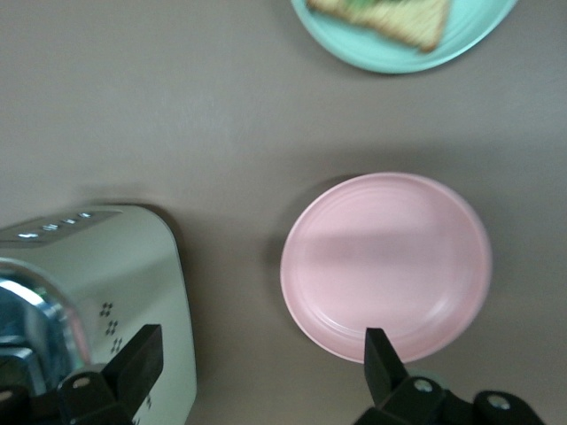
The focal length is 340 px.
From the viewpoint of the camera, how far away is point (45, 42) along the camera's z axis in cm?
32.3

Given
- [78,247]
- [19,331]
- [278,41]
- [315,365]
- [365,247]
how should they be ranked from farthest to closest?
1. [315,365]
2. [365,247]
3. [278,41]
4. [78,247]
5. [19,331]

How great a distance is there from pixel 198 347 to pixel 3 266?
0.242 meters

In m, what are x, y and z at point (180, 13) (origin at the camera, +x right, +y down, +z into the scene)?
(-0.097, -0.186, 0.312)

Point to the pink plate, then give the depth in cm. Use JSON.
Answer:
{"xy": [386, 252], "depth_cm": 34.8}

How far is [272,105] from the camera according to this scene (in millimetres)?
325

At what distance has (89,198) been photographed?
0.352 meters

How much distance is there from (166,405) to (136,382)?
0.658 ft

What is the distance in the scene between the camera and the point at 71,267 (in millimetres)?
205

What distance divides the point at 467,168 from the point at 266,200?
0.647 ft

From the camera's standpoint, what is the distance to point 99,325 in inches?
8.23

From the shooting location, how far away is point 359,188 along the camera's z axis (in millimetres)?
327

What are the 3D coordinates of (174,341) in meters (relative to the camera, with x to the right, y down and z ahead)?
(-0.103, 0.115, 0.315)

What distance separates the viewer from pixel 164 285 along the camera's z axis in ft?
0.995

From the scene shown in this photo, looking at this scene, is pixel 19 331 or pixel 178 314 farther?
pixel 178 314

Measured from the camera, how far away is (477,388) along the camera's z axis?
1.238ft

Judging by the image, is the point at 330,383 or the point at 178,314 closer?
the point at 178,314

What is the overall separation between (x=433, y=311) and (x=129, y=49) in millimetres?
397
